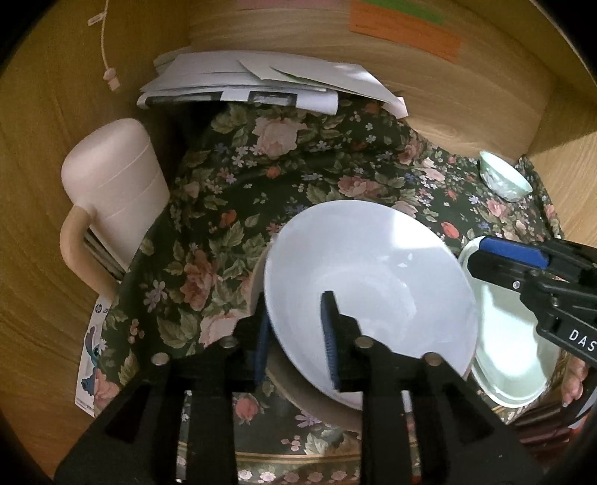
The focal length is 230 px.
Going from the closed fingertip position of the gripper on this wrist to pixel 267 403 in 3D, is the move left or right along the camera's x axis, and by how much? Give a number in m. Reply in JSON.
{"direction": "left", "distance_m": 0.022}

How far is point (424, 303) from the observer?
14.4 cm

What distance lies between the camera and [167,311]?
0.547 ft

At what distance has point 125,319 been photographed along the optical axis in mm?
120

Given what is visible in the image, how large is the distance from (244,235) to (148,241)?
0.10m

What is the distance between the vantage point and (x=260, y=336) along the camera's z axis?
86 millimetres

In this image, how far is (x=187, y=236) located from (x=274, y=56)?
9.39 inches

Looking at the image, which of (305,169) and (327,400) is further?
(305,169)

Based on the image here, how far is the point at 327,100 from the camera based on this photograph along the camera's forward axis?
18.7 centimetres

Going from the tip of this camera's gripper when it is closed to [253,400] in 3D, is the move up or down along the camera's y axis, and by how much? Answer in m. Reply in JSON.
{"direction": "down", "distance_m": 0.082}

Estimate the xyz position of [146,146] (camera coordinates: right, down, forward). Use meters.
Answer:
(-0.112, -0.070, 0.132)

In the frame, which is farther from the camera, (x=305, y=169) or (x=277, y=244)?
(x=305, y=169)

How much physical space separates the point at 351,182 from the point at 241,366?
26.4 cm

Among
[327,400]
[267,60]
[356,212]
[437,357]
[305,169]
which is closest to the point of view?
[437,357]

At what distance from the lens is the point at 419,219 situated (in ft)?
0.84

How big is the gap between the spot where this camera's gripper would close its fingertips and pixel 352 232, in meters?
0.07

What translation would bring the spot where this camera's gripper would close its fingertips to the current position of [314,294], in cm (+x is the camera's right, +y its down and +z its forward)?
(1.1, 0.0, 1.5)

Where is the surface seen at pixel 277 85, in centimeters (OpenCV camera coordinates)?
(-1.9, -14.7, 18.0)

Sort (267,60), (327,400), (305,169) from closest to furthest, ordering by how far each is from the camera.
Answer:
(327,400), (267,60), (305,169)

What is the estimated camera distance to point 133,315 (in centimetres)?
12.8

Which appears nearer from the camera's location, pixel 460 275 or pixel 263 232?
pixel 460 275

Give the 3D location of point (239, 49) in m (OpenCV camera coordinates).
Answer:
(-0.096, -0.313, 0.267)

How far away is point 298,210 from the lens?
0.25 metres

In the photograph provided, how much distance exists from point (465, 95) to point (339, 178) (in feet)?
1.12

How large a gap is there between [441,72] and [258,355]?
481 millimetres

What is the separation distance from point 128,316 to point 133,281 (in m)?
0.03

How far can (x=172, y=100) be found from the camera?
171mm
